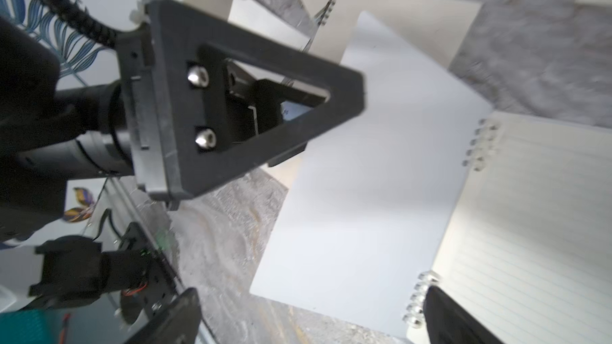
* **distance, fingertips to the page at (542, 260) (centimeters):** 19.8
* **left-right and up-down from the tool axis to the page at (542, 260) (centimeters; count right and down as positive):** (17.8, 5.1)
